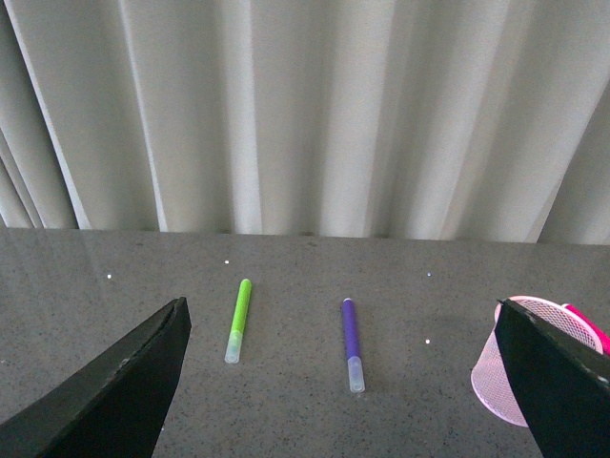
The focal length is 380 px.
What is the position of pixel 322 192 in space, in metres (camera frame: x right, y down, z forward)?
(0.030, -0.071, 0.643)

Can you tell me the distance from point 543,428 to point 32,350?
51.9 centimetres

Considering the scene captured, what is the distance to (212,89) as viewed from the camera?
1.842 ft

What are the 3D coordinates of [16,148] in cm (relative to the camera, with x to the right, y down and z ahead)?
(-44.9, -13.4, 58.7)

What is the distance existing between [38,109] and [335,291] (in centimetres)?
52.5

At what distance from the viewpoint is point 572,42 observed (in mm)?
511

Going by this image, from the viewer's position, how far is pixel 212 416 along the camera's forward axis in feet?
1.230

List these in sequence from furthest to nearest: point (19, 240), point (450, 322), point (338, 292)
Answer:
point (19, 240), point (338, 292), point (450, 322)

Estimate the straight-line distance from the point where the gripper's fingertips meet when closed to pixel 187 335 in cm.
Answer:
4.1

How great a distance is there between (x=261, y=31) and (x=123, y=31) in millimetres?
195

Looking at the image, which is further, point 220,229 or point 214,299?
point 220,229

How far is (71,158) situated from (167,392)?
0.626m

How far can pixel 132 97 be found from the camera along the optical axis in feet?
1.851

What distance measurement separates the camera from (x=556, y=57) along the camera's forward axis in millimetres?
525

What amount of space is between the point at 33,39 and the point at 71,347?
402 millimetres

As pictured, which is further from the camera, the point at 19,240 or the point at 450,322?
the point at 19,240

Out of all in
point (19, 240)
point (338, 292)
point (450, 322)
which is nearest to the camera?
point (450, 322)

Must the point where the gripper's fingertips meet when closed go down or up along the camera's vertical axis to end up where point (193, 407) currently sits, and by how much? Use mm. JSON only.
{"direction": "down", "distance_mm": 154}

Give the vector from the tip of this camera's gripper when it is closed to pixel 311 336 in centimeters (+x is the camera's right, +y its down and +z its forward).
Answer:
(-0.1, 10.5, 37.1)

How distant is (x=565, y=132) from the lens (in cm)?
56.5

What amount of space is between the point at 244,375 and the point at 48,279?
1.136ft

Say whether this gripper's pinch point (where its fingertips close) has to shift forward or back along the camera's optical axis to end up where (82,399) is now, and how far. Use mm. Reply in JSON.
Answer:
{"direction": "back", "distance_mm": 38}

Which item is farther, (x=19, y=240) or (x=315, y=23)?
(x=19, y=240)

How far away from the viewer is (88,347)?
0.444m

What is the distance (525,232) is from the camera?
66.2cm

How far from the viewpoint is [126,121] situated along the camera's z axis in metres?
0.599

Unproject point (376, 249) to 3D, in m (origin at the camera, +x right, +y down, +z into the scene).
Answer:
(0.124, 0.026, 0.651)
